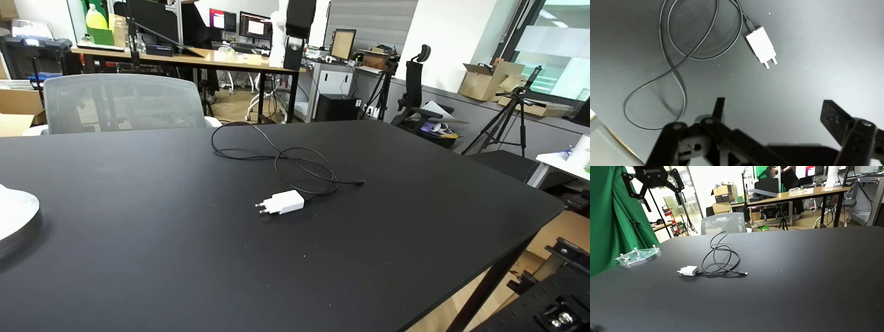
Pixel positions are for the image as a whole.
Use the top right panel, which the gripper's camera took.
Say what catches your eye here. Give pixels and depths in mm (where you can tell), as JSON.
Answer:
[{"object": "charger", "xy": [761, 45], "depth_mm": 364}, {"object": "cable", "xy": [687, 56]}]

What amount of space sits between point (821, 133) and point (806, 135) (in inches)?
1.47

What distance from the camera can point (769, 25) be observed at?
1.210 ft

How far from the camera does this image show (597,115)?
460 mm

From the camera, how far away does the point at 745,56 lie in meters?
0.39

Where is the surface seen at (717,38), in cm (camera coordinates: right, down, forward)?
(-4.2, -9.5, 38.1)

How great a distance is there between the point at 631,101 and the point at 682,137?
411mm

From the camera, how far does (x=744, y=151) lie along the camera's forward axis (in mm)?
82

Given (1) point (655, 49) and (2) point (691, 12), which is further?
(1) point (655, 49)

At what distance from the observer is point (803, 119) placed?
0.45 m

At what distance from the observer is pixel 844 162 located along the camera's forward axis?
7.2cm

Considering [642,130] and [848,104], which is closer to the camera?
[848,104]

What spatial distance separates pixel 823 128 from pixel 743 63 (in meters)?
0.27

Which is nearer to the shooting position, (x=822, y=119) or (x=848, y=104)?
(x=822, y=119)

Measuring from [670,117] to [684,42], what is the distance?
7.72 inches

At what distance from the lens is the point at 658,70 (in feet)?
1.35

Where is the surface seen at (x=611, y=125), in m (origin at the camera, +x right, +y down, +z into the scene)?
(-0.325, 0.112, 0.471)

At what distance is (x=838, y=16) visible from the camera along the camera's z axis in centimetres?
35.8
